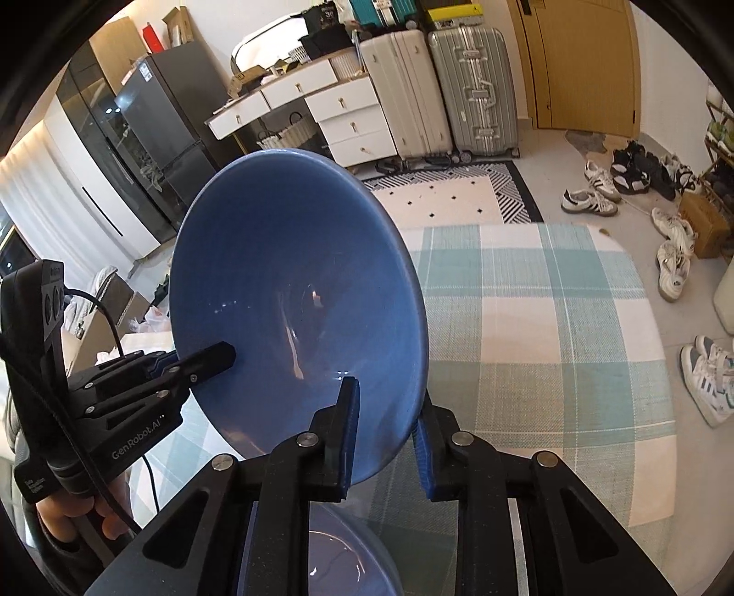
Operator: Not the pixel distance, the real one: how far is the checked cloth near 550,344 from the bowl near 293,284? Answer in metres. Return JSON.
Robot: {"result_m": 0.240}
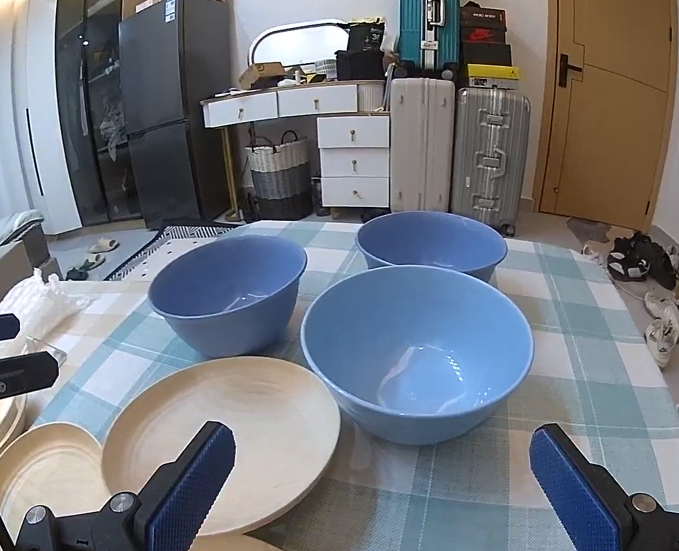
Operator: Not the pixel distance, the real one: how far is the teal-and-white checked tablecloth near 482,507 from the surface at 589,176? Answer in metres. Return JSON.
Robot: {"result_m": 2.799}
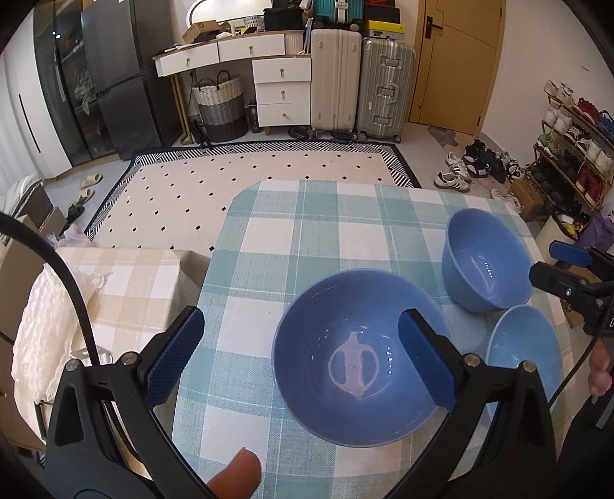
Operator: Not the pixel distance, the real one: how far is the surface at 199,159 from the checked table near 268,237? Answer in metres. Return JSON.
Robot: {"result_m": 1.614}
